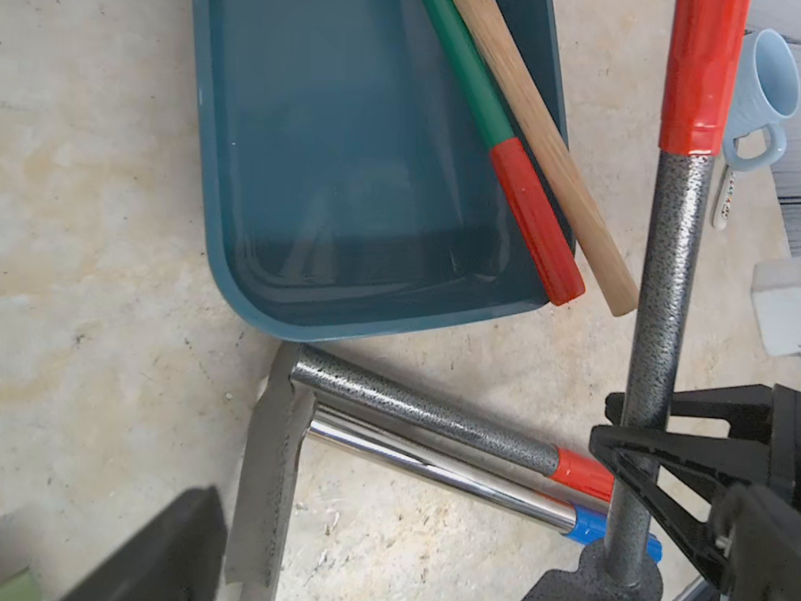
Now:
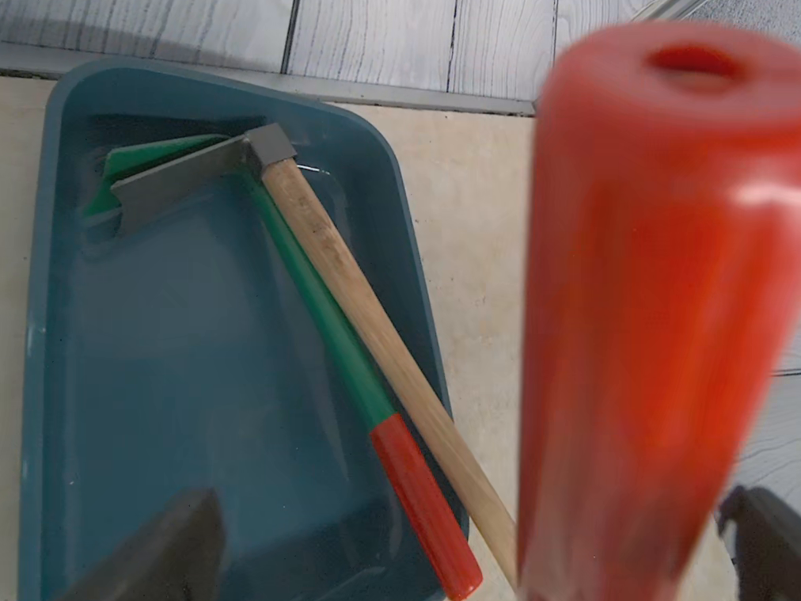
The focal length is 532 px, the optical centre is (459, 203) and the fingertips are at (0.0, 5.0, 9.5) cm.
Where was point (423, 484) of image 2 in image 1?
[536, 203]
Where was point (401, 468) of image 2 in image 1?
[517, 185]
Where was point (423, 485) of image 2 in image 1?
[536, 203]
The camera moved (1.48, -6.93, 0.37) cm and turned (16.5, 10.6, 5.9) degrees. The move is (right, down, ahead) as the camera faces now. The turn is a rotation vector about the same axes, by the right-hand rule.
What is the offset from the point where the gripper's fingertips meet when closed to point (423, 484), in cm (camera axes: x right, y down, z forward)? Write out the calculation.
Same point in image 1: (536, 203)
Lens distortion: small, but non-square pixels can throw off triangulation
Estimated depth: about 33.8 cm
Right of the camera: about -2.4 cm
Down from the camera: about 16.7 cm
Offset = (right, down, depth) - fingertips = (-2.4, 16.7, 33.8) - (0.0, 5.0, 9.5) = (-2.4, 11.7, 24.3) cm
Between the fingers? no
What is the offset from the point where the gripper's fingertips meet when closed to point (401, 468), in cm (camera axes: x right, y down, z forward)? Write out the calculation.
Same point in image 1: (517, 185)
Lens distortion: small, but non-square pixels can throw off triangulation
Estimated depth: about 33.9 cm
Right of the camera: about -3.7 cm
Down from the camera: about 15.7 cm
Offset = (right, down, depth) - fingertips = (-3.7, 15.7, 33.9) - (0.0, 5.0, 9.5) = (-3.7, 10.7, 24.4) cm
Between the fingers? no
